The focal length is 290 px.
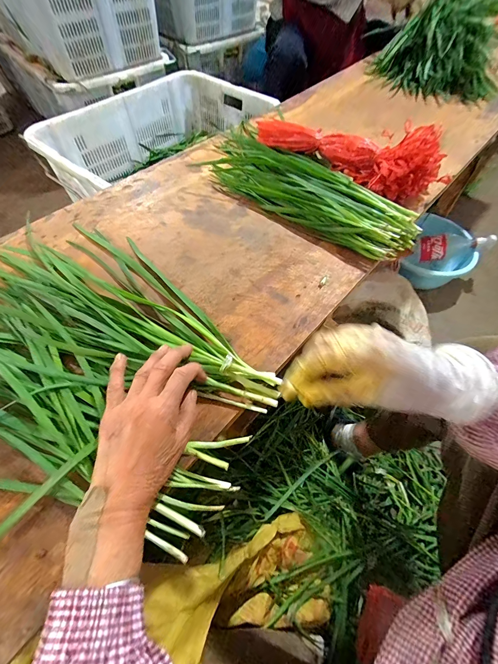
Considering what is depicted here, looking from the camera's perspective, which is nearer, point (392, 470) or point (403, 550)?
point (403, 550)

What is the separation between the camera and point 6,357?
1.043ft

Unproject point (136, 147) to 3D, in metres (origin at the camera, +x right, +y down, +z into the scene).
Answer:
(-0.395, -0.648, 1.007)

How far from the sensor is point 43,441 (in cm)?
28.0

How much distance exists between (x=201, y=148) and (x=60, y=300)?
0.43m

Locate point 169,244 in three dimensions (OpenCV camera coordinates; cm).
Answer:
(-12.3, -13.6, 44.7)

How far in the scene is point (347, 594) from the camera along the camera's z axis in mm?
485

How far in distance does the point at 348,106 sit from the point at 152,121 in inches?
27.08

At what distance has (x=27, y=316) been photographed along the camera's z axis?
349mm

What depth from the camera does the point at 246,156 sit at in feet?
1.84

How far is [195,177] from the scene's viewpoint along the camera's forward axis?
1.768ft

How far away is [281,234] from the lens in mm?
463

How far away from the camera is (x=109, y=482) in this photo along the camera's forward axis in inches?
8.69

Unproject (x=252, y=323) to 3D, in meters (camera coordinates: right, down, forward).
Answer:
(0.004, -0.011, 0.372)

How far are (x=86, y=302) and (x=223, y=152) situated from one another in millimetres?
425

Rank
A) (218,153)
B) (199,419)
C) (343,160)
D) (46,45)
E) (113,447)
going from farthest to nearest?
(46,45), (218,153), (343,160), (199,419), (113,447)

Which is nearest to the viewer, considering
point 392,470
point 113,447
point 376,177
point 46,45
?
point 113,447

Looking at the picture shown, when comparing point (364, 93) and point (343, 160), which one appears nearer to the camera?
point (343, 160)

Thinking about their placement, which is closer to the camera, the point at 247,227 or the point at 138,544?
the point at 138,544

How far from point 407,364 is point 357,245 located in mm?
265

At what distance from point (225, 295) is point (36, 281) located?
251 millimetres

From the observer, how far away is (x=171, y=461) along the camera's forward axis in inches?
9.75

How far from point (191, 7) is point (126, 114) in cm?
50.3
